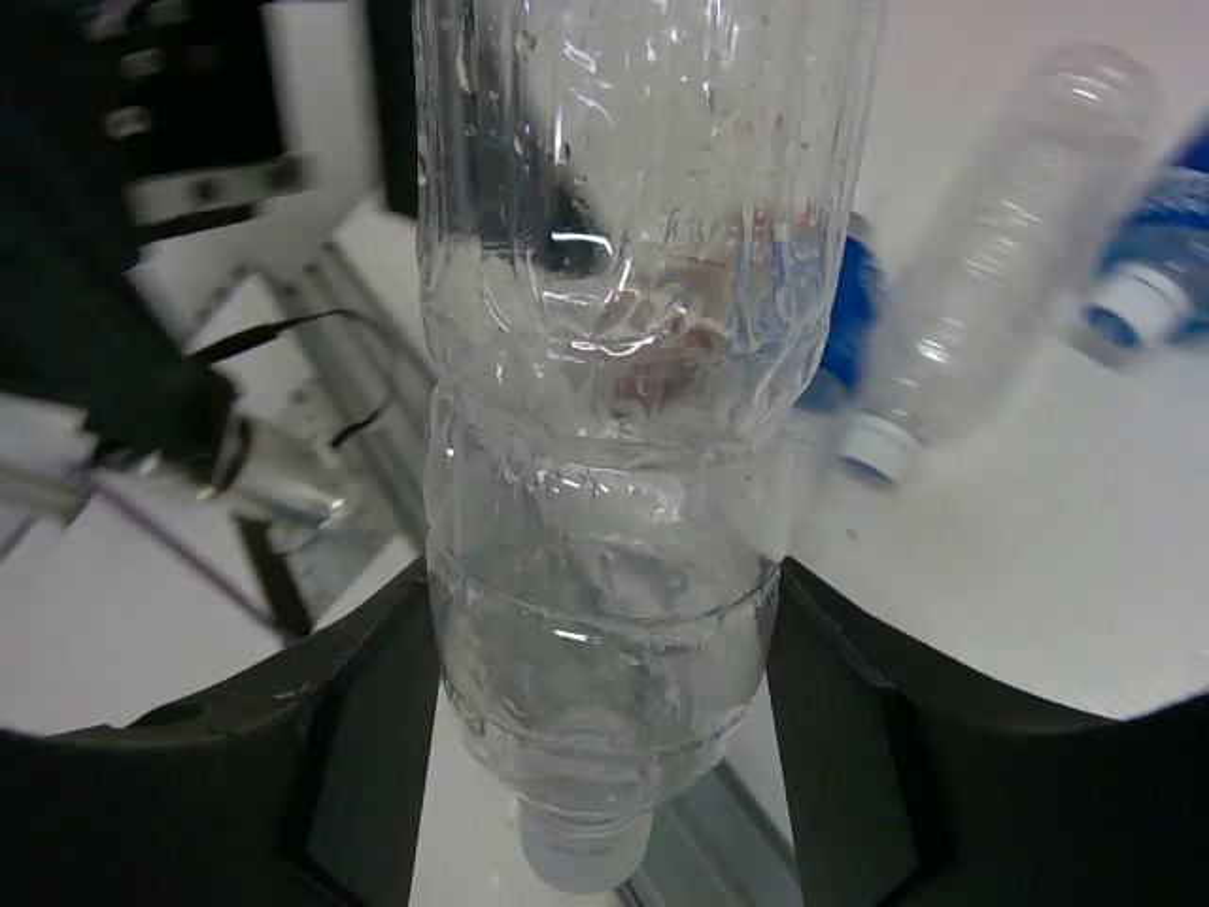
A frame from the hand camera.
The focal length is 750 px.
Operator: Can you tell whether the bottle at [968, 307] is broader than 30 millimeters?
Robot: Yes
